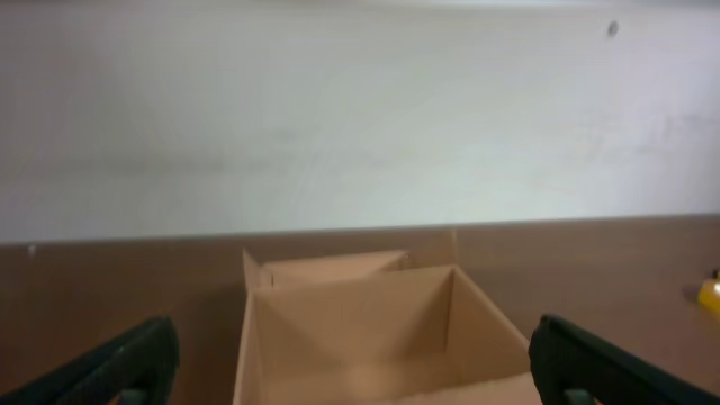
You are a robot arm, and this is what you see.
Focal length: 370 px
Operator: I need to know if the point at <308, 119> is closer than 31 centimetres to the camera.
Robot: no
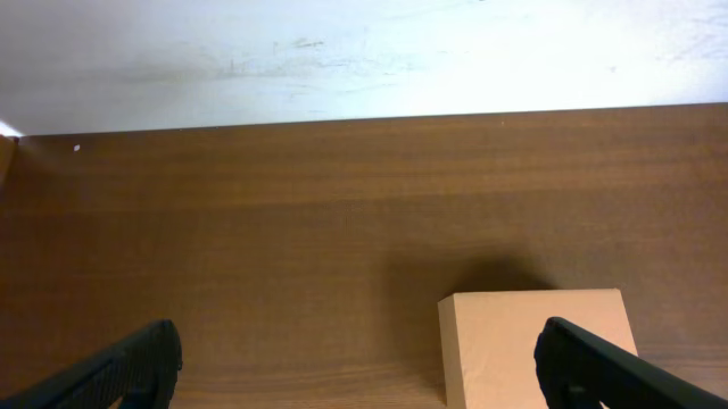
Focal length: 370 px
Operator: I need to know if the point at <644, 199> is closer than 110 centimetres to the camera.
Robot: yes
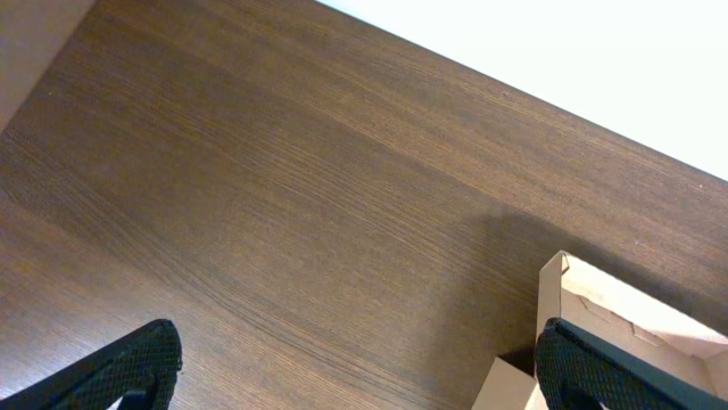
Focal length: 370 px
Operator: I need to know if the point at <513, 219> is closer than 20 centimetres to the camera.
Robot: no
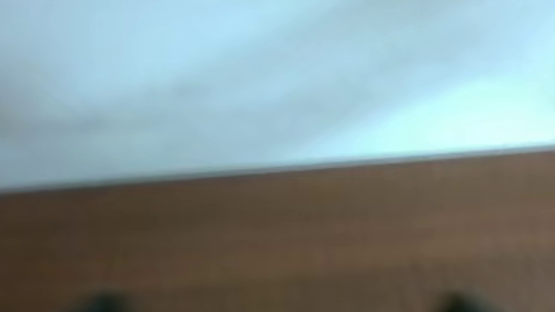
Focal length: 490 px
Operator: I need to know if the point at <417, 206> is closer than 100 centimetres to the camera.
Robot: yes
